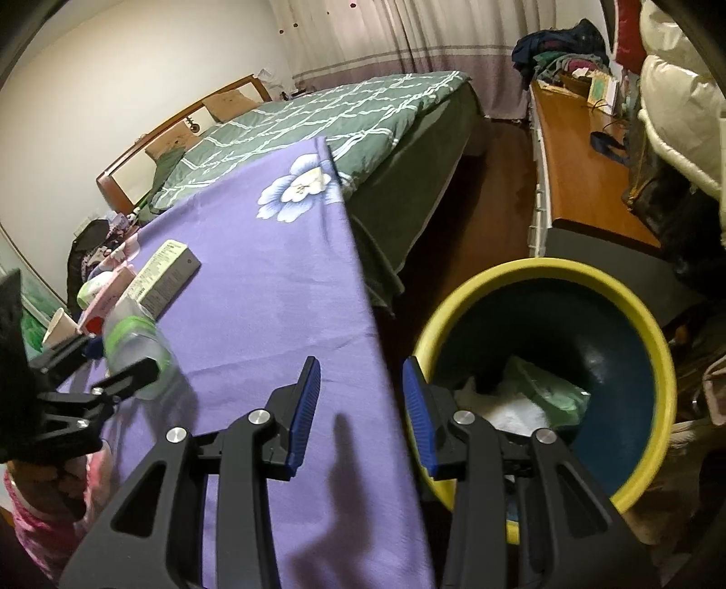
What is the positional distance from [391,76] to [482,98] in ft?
3.109

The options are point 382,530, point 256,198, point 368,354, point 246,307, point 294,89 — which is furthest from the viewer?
point 294,89

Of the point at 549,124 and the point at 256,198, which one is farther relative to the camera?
the point at 549,124

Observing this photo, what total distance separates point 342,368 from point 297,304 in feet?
0.213

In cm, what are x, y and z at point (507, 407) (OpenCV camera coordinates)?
(16.8, 12.7, 26.8)

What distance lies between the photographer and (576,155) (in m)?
0.510

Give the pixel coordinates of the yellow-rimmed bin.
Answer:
[635, 317]

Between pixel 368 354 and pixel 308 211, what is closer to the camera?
pixel 368 354

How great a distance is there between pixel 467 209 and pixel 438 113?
0.543 metres

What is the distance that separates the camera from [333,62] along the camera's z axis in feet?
7.416

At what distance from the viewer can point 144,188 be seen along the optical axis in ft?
5.375

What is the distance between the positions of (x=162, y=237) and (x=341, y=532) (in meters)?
0.498

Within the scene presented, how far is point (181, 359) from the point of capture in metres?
0.200

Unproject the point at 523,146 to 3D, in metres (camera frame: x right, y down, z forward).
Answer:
(1.276, -1.172, 1.662)

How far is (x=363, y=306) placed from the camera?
0.175 metres

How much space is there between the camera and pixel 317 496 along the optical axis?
111 millimetres

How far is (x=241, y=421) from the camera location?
72 millimetres

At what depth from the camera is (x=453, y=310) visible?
212 mm
